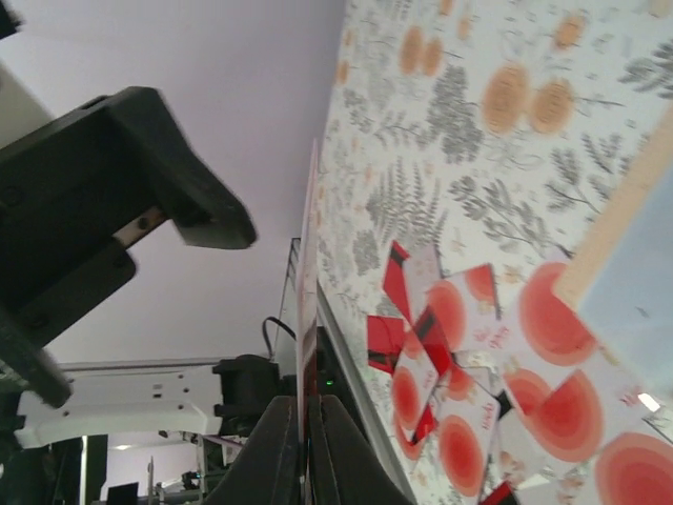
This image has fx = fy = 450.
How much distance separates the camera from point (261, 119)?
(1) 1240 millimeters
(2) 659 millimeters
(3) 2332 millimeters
(2)
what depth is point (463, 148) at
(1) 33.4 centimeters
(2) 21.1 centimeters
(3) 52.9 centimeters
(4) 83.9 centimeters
(1)
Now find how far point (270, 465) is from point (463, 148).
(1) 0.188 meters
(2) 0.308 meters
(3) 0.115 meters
(2)
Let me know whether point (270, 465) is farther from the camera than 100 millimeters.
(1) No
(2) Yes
(1)
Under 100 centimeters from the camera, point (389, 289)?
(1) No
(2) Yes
(2)
